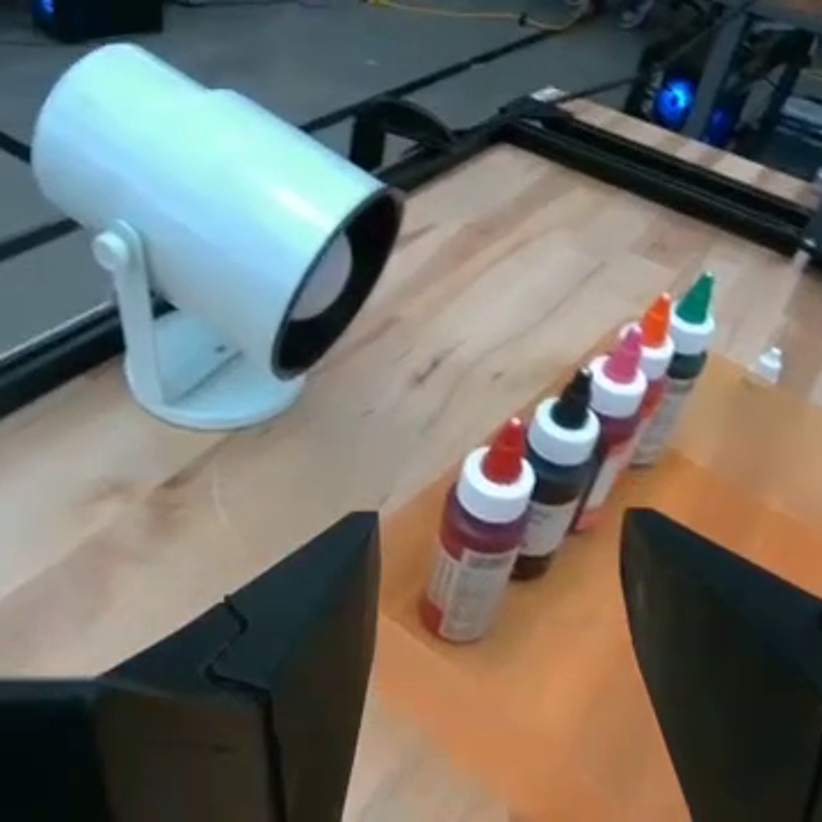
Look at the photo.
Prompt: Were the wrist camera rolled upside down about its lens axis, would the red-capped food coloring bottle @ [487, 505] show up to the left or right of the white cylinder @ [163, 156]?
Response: left

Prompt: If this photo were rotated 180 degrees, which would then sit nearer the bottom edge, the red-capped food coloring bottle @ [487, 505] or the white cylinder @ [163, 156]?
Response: the white cylinder

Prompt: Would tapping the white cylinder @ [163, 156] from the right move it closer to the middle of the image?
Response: no

